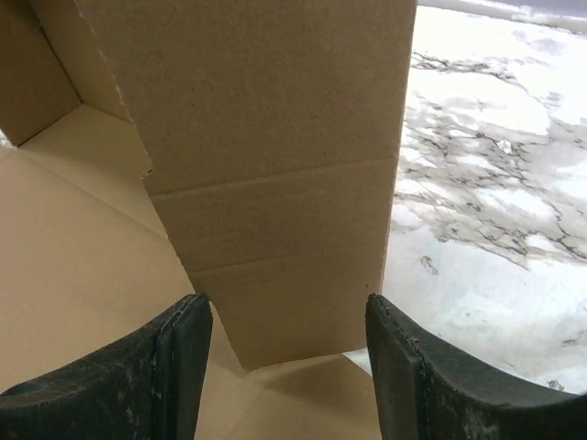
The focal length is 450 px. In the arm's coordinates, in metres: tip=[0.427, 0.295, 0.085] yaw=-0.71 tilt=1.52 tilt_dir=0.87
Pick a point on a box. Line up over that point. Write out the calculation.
Box: pixel (210, 110)
Spot straight below the gripper: (286, 304)
Error right in the image ≈ -0.007 m
Error up in the image ≈ 0.005 m
Image right, in the arm's axes = (cos(yaw), sin(yaw)) = (cos(-0.71), sin(-0.71)) = (0.758, -0.652)
Image up, in the arm's axes = (-sin(yaw), cos(yaw)) = (0.652, 0.758)
Move = error right · image right + error up · image up = -0.007 · (0.758, -0.652) + 0.005 · (0.652, 0.758) = (-0.002, 0.008) m
Goal = tip + move = (0.427, 0.295) + (-0.002, 0.008) = (0.425, 0.303) m
Distance to move = √((-0.002)² + 0.008²) = 0.008 m
Already lined up (within 0.02 m)? 0.008 < 0.02, so yes
